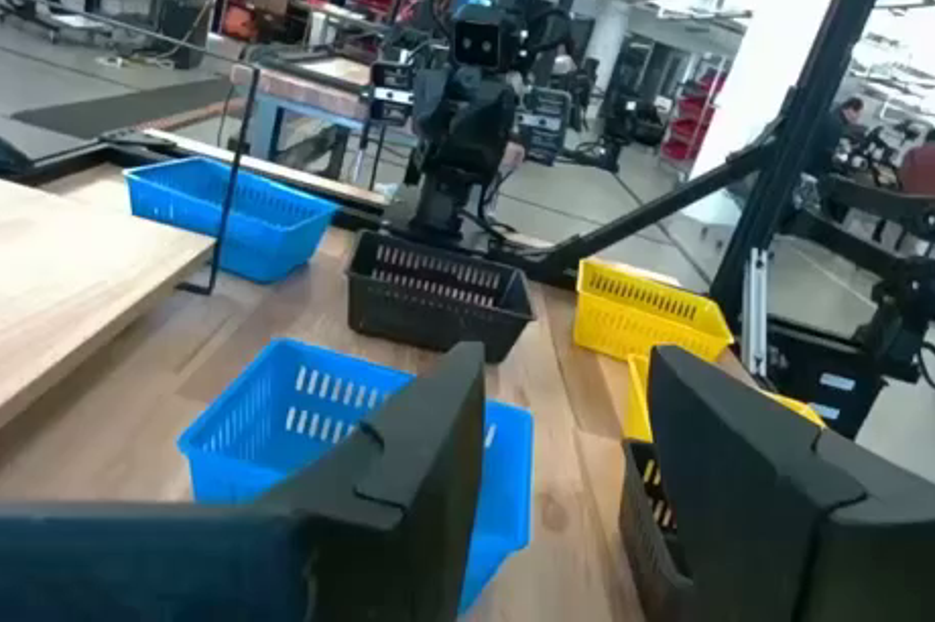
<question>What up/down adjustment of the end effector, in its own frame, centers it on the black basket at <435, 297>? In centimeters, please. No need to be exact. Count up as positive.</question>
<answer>-15</answer>
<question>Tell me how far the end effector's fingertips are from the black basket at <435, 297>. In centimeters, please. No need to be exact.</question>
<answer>42</answer>
